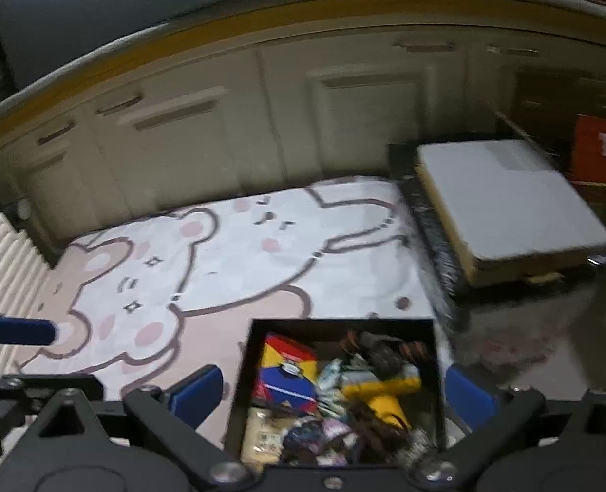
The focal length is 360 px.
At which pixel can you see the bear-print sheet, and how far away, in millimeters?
[231,253], 586 millimeters

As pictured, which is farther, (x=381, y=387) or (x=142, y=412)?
(x=381, y=387)

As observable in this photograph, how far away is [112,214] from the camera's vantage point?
0.735m

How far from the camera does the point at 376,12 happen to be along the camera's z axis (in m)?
0.467

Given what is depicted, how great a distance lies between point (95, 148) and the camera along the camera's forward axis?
625 millimetres

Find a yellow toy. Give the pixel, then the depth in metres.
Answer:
(386, 396), 0.306 metres

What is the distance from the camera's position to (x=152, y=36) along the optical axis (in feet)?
1.528

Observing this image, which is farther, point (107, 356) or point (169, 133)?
point (169, 133)

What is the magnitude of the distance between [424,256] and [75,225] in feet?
2.516

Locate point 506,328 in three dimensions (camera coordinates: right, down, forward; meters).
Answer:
(0.253, 0.100, 0.392)

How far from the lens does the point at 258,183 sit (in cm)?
70.2

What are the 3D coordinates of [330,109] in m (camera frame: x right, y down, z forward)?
(0.043, -0.240, 0.602)

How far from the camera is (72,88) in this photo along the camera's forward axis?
0.511 m

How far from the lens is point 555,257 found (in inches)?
12.64

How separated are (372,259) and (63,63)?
0.635 metres

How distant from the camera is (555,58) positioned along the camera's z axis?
1.598 feet

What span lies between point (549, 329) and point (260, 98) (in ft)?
1.909

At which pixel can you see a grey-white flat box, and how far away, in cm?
(509,202), 38.4 cm

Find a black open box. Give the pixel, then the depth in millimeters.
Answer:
(244, 378), 351 millimeters

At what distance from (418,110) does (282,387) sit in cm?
51.5

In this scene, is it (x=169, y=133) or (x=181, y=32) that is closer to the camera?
(x=181, y=32)
